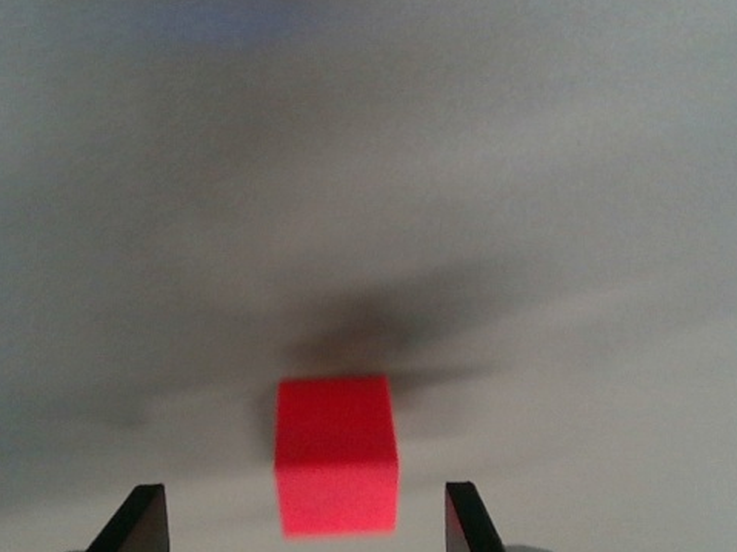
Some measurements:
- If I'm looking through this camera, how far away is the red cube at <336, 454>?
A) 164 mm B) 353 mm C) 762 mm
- A
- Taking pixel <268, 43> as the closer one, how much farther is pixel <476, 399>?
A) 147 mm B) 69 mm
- B
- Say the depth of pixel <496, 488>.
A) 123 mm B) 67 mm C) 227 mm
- C
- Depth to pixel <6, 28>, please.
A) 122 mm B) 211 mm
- A
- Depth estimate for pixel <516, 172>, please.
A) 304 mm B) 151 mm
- B
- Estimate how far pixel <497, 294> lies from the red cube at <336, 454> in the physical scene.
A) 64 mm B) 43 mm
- A
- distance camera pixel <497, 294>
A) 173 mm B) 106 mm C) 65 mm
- A
